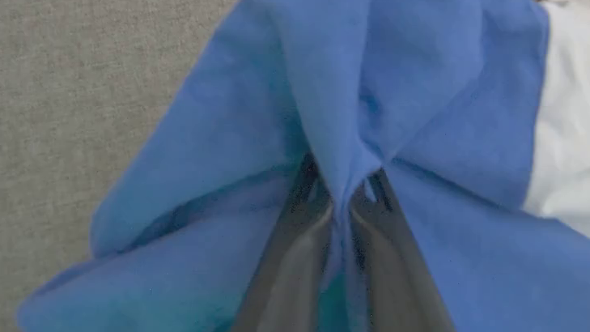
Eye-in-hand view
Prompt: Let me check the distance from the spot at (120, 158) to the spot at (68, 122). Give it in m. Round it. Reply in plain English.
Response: As the crow flies, the spot at (120, 158) to the spot at (68, 122) is 0.02 metres.

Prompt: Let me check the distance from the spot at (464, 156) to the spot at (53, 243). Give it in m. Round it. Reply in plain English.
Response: As the crow flies, the spot at (464, 156) to the spot at (53, 243) is 0.13 metres.

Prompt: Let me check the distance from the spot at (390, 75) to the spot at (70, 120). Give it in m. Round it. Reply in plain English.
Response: As the crow flies, the spot at (390, 75) to the spot at (70, 120) is 0.11 metres.

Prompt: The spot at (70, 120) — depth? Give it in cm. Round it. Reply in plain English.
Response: Looking through the camera, the spot at (70, 120) is about 13 centimetres away.

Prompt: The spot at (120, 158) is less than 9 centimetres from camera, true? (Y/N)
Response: N.

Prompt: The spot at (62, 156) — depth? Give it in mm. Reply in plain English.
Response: The z-distance from the camera to the spot at (62, 156) is 133 millimetres.

